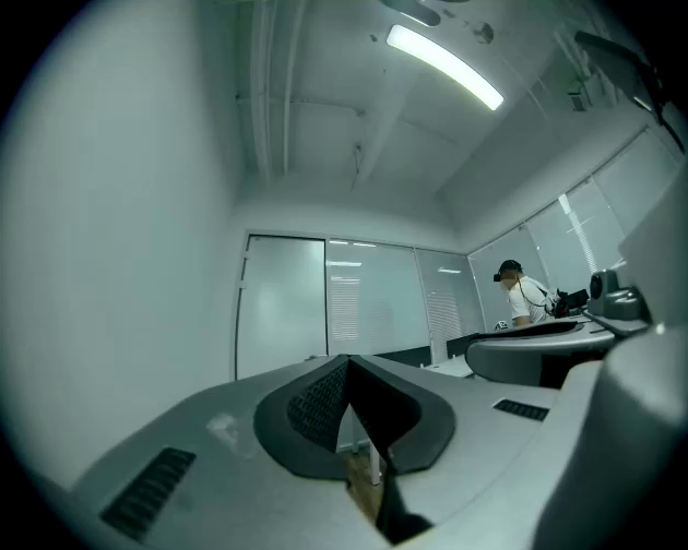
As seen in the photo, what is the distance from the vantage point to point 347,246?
6.835 ft

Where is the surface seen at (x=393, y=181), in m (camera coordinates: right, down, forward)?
(0.925, -1.750, 2.772)

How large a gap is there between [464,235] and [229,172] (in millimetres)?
3843

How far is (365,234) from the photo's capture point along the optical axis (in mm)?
2209

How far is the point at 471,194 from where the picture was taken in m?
2.41

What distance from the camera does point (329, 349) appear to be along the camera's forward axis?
1.62 m

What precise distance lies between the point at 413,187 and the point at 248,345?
12.119 feet

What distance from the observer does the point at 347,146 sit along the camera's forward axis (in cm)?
207.7

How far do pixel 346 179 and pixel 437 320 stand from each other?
2.59 metres

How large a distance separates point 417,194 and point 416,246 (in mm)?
1302

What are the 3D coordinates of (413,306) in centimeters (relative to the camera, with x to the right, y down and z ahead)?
(91.6, 41.2, 206.1)

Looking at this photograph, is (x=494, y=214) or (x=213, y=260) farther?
(x=494, y=214)

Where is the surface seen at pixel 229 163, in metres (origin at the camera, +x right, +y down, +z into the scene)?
(-1.321, -1.298, 1.468)

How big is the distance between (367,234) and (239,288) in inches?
67.48

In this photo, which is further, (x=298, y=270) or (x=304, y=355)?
(x=298, y=270)

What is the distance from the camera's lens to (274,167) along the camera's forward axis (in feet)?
7.09

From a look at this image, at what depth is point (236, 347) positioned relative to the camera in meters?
1.38

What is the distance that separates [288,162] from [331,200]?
3.033 feet

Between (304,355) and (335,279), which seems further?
(335,279)

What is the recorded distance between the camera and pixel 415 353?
72.06 inches

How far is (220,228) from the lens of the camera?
5.030ft
